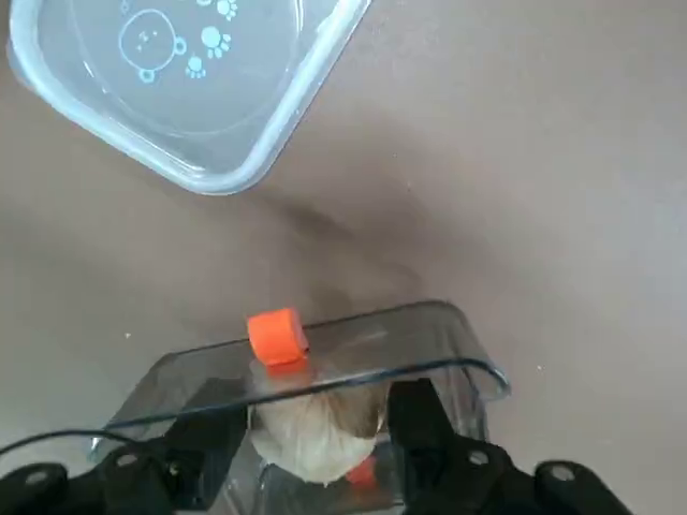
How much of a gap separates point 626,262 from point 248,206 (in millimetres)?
186

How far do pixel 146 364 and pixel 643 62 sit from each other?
0.279m

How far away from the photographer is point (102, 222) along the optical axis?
200mm

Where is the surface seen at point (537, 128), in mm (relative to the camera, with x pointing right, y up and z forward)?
(83, 58, 179)

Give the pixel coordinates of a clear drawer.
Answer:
[429,321]

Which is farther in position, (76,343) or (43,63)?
(76,343)

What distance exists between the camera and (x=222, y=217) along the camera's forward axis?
198 mm

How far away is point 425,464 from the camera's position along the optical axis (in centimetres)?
9.9

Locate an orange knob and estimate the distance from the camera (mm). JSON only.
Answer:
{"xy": [277, 336], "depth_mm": 133}

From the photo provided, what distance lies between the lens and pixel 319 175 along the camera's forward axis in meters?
0.189

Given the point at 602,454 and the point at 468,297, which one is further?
the point at 602,454

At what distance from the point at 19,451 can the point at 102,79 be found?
237mm

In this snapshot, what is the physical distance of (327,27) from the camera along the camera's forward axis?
16.4 centimetres

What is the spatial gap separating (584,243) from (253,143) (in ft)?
0.533

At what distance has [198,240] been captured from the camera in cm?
20.2

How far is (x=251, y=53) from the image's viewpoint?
169 millimetres

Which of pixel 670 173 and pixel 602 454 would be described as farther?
pixel 602 454

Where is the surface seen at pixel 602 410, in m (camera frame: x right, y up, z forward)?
(0.149, -0.086, 0.239)

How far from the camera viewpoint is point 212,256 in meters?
0.205
